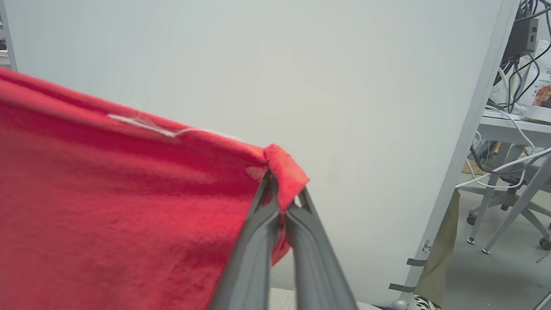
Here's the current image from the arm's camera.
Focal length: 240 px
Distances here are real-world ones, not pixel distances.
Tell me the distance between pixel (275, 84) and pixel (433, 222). Straight line: 49.8 cm.
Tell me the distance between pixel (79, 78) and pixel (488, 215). Straight line: 237.7 cm.
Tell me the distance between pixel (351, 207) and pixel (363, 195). Straight line: 4.2 cm.
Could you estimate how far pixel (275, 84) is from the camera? Roughly 52.9 cm from the viewpoint.
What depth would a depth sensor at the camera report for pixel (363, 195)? 58.6 cm from the camera.
